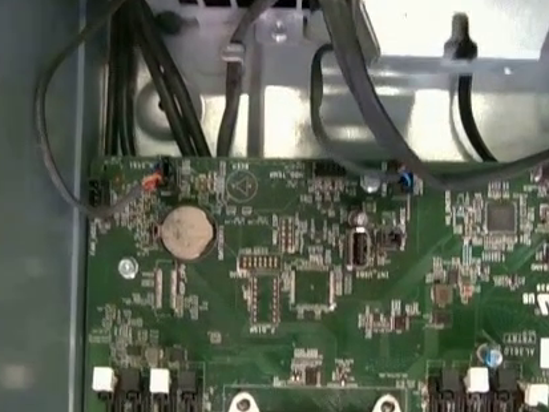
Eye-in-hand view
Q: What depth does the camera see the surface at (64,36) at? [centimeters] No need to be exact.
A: 19cm
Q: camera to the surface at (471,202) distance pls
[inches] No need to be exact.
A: 8in
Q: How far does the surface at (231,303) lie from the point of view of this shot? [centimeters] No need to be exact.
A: 20cm
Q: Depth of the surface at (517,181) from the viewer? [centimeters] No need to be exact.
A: 21cm
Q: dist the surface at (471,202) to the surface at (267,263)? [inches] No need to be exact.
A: 3in
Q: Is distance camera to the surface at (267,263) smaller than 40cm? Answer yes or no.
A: Yes
